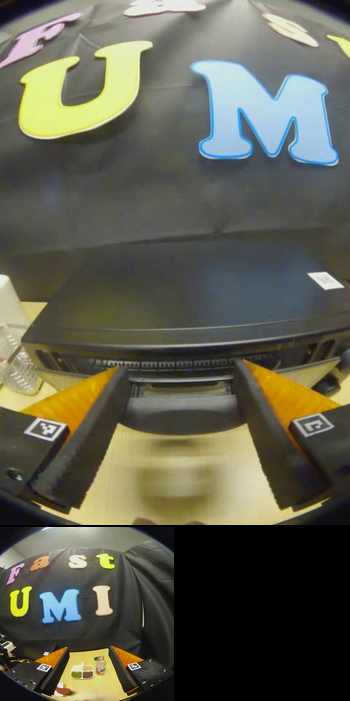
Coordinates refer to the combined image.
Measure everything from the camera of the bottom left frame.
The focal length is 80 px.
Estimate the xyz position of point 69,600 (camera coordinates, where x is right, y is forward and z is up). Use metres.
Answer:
(-0.144, 0.620, 0.128)

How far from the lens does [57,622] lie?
615 mm

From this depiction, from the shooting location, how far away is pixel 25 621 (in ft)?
1.833

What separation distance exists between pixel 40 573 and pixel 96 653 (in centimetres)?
99.3

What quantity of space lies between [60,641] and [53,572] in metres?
0.722

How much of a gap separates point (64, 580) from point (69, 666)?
795 mm

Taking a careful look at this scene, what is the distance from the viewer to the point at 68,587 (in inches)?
24.11

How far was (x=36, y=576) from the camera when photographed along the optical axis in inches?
21.46

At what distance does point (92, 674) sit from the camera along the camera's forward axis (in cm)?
35.2

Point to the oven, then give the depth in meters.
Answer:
(34, 650), 0.385 meters

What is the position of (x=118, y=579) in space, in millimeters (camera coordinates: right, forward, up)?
(313, 653, 389)

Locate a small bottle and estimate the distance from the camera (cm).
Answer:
[100, 669], 31.1 cm

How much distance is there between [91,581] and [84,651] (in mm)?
736

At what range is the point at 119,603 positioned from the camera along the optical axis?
2.202ft

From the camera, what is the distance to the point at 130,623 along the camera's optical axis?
0.637 metres

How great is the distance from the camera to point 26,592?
0.540 meters
